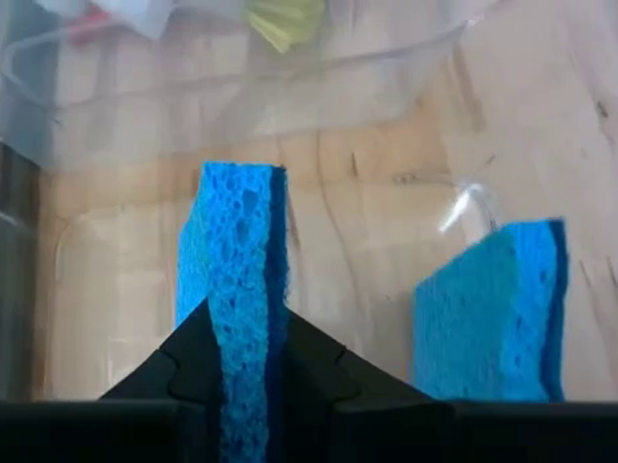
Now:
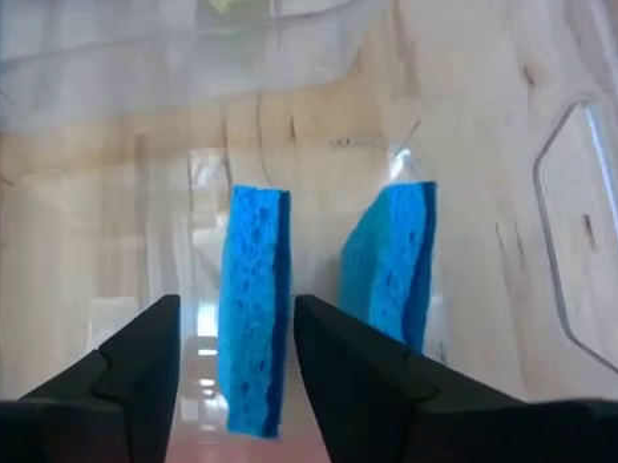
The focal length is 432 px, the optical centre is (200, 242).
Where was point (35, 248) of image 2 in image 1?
[90, 286]
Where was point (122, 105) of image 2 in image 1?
[179, 144]
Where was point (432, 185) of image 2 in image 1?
[560, 223]
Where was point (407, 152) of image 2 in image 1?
[477, 187]
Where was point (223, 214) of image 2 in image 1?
hidden
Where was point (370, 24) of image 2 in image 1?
[429, 62]
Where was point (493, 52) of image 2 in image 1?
[562, 87]
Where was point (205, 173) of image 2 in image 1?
hidden
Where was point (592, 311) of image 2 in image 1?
out of view
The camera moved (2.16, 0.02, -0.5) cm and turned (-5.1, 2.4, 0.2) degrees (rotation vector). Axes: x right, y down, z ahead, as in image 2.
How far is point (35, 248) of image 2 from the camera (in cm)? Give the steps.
Match in image 1: (90, 286)
Lens distortion: small
Without the rotation = (90, 286) rotated by (5.1, -2.4, -0.2) degrees = (71, 248)
Parallax in x = 71 - 35 = 36 px
Pixels from centre = 71 - 200 = -129 px
Depth = (focal length * move right - pixels from centre * move ahead) / parallax = (432 * 2.16 - (-129) * (-0.5)) / 36 = (933.12 - 64.5) / 36 = 868.62 / 36 = 24.1 cm
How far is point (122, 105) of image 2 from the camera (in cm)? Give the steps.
Match in image 1: (179, 144)
Lens distortion: small
Without the rotation = (179, 144) rotated by (5.1, -2.4, -0.2) degrees = (160, 102)
Parallax in x = 160 - 122 = 38 px
Pixels from centre = 160 - 200 = -40 px
Depth = (focal length * move right - pixels from centre * move ahead) / parallax = (432 * 2.16 - (-40) * (-0.5)) / 38 = (933.12 - 20) / 38 = 913.12 / 38 = 24.0 cm
